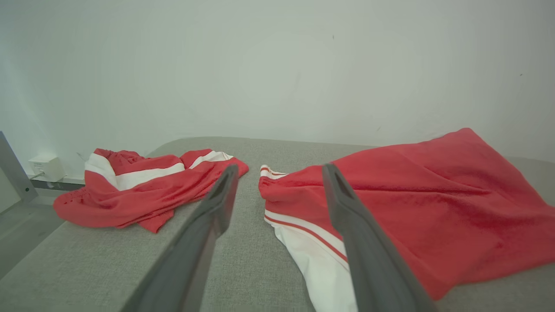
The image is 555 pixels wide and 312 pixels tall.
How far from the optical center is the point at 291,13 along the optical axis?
529 millimetres

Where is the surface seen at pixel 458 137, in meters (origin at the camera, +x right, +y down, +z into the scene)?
(0.250, -0.041, 0.285)

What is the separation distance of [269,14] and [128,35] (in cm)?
40.3

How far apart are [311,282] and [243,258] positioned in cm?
7.5

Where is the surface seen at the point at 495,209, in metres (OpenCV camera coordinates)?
(0.261, 0.053, 0.241)

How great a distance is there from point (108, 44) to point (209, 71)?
303mm

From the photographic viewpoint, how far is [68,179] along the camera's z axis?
2.519 ft

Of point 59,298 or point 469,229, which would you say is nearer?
point 59,298

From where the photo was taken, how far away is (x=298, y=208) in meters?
0.232

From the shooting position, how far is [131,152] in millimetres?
367

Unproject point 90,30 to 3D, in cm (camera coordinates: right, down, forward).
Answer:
(-53.9, -38.7, 55.8)

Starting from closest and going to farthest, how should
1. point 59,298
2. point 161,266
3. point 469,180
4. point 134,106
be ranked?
point 161,266 → point 59,298 → point 469,180 → point 134,106

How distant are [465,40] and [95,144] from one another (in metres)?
1.193

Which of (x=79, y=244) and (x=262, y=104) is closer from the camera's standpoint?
(x=79, y=244)

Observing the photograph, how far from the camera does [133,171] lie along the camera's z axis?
1.006 ft

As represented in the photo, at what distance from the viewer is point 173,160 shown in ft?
1.129

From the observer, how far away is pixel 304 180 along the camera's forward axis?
0.248 metres

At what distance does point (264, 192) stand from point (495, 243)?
10.67 inches

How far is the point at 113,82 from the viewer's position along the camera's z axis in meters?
0.619

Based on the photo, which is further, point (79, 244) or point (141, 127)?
point (141, 127)

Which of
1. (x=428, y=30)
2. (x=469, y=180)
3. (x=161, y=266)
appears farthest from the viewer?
(x=428, y=30)

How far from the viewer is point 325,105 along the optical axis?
62.6 centimetres

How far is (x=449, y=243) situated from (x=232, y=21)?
2.118 feet
